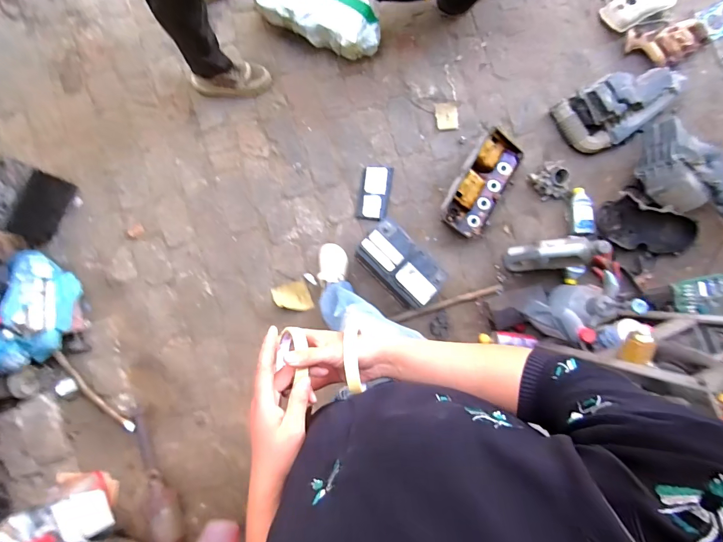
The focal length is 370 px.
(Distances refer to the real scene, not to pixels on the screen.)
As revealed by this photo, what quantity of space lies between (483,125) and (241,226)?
1.001 m

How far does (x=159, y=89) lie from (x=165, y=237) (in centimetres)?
55.3

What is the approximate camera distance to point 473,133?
1424 mm

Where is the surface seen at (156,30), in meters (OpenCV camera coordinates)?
(-0.768, -0.898, 1.377)

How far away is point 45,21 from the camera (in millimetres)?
1371

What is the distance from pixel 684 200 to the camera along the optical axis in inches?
50.55

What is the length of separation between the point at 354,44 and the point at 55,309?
1.390 m

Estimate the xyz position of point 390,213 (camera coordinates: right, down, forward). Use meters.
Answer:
(0.112, -0.224, 1.425)

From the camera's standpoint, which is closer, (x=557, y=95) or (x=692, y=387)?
(x=692, y=387)

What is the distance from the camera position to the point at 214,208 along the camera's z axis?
1.382 m

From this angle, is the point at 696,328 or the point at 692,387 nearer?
the point at 692,387

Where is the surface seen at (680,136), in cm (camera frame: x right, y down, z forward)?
(113.2, -47.8, 130.6)

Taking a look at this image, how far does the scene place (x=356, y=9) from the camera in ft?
4.300

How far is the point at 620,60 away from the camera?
1.484 meters

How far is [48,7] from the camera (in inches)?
53.99

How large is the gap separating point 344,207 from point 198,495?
1155 millimetres

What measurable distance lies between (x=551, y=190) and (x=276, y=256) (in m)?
1.065

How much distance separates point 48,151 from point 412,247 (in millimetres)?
1376

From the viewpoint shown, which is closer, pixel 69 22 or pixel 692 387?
pixel 692 387

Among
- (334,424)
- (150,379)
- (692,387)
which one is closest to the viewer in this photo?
(334,424)

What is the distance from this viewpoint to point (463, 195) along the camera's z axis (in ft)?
4.448

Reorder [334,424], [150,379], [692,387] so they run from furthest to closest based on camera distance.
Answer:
[150,379]
[692,387]
[334,424]

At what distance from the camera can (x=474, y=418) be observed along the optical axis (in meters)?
0.267
